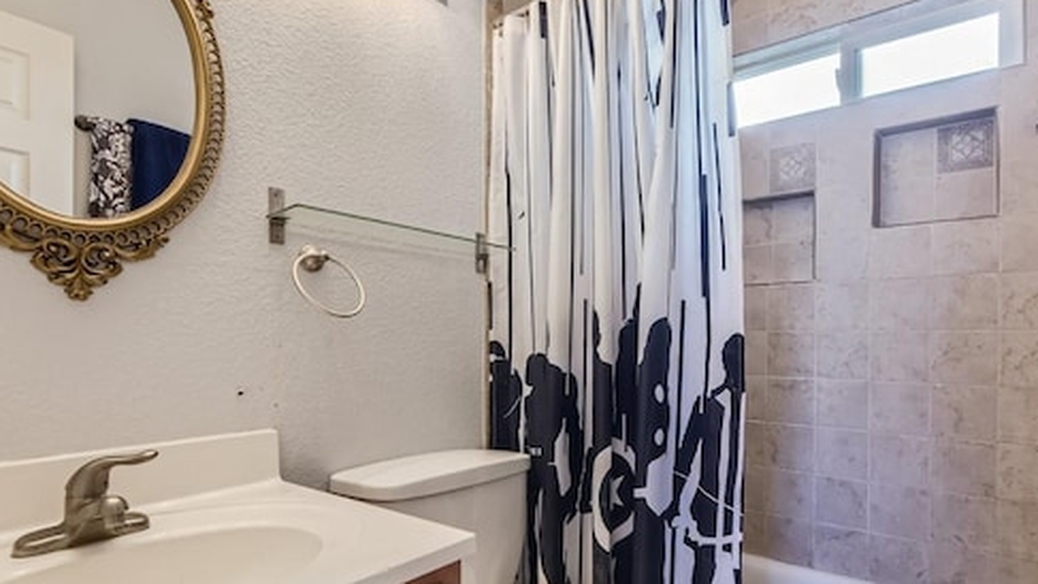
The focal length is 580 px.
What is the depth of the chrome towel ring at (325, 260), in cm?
122.0
